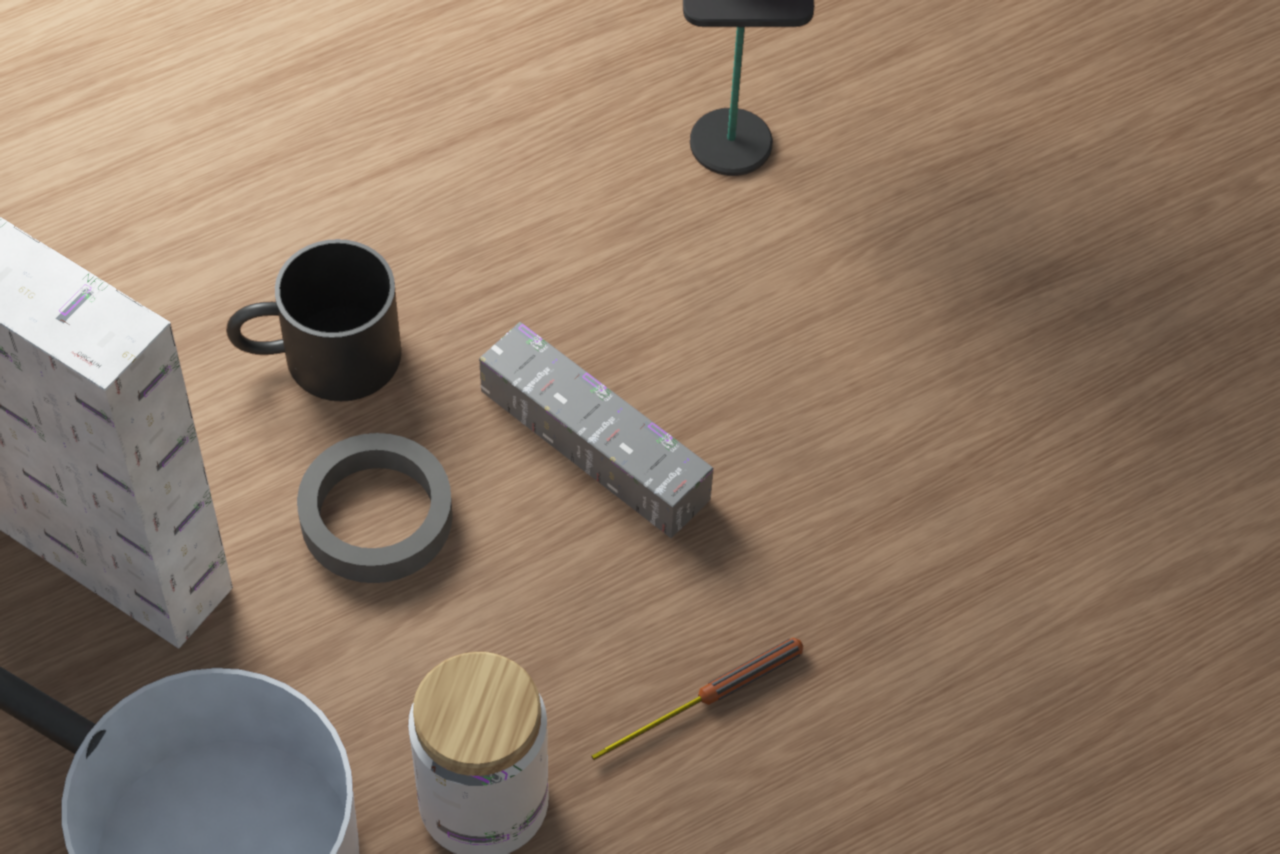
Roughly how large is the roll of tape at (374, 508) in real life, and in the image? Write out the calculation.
Physical size ~ 10.1 cm
Opposite edges: (298, 514), (451, 502)
Apparent size = sqrt((451 - 298)**2 + (514 - 502)**2) = 153 px
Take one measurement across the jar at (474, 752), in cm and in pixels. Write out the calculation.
Physical size ~ 7.9 cm
Opposite edges: (412, 754), (547, 751)
Apparent size = sqrt((547 - 412)**2 + (754 - 751)**2) = 135 px
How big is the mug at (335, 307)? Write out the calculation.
Physical size ~ 10.4 cm
Opposite edges: (292, 377), (372, 249)
Apparent size = sqrt((372 - 292)**2 + (377 - 249)**2) = 151 px
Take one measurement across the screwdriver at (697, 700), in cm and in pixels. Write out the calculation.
Physical size ~ 15.7 cm
Opposite edges: (592, 758), (801, 643)
Apparent size = sqrt((801 - 592)**2 + (758 - 643)**2) = 239 px
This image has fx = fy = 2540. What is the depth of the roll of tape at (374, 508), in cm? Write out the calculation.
Distance = focal length * physical size / apparent size = 2540 * 10.1 / 153 = 167.7 cm
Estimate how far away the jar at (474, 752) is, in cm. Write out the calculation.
Distance = focal length * physical size / apparent size = 2540 * 7.9 / 135 = 148.6 cm
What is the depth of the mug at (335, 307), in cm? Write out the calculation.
Distance = focal length * physical size / apparent size = 2540 * 10.4 / 151 = 174.9 cm
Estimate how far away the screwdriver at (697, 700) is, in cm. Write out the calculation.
Distance = focal length * physical size / apparent size = 2540 * 15.7 / 239 = 166.9 cm
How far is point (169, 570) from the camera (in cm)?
157.7
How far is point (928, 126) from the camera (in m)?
1.897
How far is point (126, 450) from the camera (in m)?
1.447
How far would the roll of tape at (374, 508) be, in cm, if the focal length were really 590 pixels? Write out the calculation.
Distance = focal length * physical size / apparent size = 590 * 10.1 / 153 = 38.9 cm
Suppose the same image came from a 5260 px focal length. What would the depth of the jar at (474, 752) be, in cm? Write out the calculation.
Distance = focal length * physical size / apparent size = 5260 * 7.9 / 135 = 307.8 cm
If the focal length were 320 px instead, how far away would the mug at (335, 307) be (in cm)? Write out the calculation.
Distance = focal length * physical size / apparent size = 320 * 10.4 / 151 = 22.0 cm
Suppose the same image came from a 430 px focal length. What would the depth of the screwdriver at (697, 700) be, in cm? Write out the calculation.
Distance = focal length * physical size / apparent size = 430 * 15.7 / 239 = 28.2 cm
